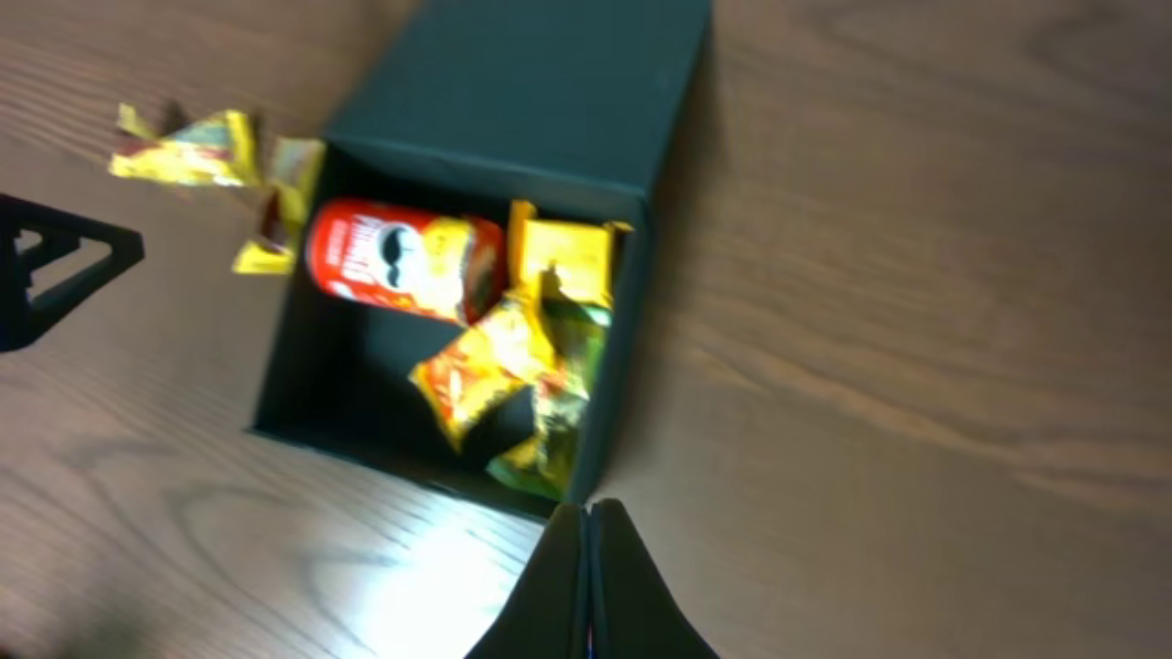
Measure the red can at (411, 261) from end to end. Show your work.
Physical span: about 12.0 cm
Opposite edges: (306, 245), (505, 276)
Apparent span = sqrt((505 - 306)^2 + (276 - 245)^2) = 201 px
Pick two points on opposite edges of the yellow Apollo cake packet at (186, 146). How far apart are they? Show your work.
Physical span: about 9.4 cm
Opposite edges: (120, 143), (256, 150)
Apparent span = sqrt((256 - 120)^2 + (150 - 143)^2) = 136 px
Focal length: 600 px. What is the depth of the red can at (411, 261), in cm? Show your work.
Depth = focal length * physical span / apparent span = 600 * 12.0 / 201 = 35.8 cm
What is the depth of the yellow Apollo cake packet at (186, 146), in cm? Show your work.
Depth = focal length * physical span / apparent span = 600 * 9.4 / 136 = 41.5 cm
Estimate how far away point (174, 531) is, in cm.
43.5
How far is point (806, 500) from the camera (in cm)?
36.2
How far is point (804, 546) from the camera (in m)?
0.359
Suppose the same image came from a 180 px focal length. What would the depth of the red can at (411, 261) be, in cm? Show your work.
Depth = focal length * physical span / apparent span = 180 * 12.0 / 201 = 10.7 cm
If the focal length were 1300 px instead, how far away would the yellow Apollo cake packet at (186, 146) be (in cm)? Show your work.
Depth = focal length * physical span / apparent span = 1300 * 9.4 / 136 = 89.9 cm
